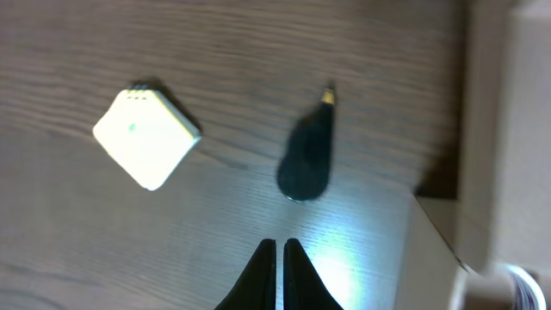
The surface at 127,150 is at a depth of 11 inches.
The real-world distance between the surface at 120,60 and the surface at 246,76 is approximately 5 inches.
From the lens, the surface at 71,205 is about 13 inches away.
Relative to the camera, the surface at 440,15 sits at a depth of 8 inches.
The surface at 120,60 appears at a camera distance of 11 inches.
